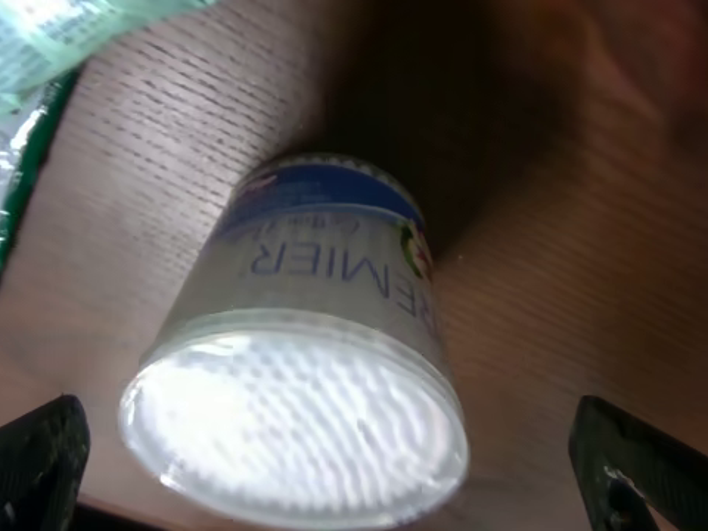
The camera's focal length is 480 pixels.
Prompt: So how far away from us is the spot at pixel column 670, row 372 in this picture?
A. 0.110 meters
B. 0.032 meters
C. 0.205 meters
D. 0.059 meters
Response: C

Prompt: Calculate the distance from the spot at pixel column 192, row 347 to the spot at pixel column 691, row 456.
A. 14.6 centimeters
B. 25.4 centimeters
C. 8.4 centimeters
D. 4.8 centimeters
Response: C

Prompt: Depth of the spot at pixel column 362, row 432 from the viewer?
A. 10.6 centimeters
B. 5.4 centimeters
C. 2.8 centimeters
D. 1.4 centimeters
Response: A

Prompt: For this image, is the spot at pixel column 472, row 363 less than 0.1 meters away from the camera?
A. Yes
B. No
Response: B

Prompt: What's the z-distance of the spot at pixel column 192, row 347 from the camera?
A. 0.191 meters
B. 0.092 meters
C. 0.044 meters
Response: B

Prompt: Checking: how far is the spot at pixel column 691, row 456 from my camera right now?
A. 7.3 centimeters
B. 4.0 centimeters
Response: A

